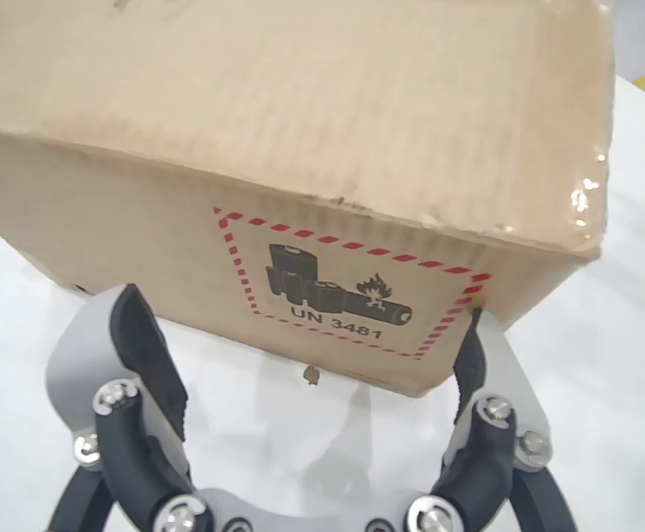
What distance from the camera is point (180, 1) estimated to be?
125 millimetres

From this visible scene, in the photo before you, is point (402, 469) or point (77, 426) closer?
point (77, 426)

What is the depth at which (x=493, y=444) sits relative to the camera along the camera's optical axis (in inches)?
2.89

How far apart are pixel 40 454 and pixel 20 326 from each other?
10.6 centimetres

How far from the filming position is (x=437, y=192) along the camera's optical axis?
94 mm

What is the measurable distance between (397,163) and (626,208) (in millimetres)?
373

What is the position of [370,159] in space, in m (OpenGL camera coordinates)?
(0.013, 0.030, -0.098)

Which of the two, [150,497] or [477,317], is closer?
[150,497]

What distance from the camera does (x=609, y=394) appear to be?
22.7 cm

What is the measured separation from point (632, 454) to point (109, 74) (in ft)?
1.131

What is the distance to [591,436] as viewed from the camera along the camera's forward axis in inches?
8.28

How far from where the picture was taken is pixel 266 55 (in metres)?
0.113

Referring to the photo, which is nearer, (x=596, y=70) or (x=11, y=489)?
(x=596, y=70)

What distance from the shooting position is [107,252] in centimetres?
17.1

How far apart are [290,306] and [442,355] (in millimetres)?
75

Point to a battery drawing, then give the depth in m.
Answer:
[340, 294], 0.135 m

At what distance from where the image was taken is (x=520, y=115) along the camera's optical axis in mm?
102

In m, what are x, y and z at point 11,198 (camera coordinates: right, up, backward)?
(-0.148, 0.033, -0.153)
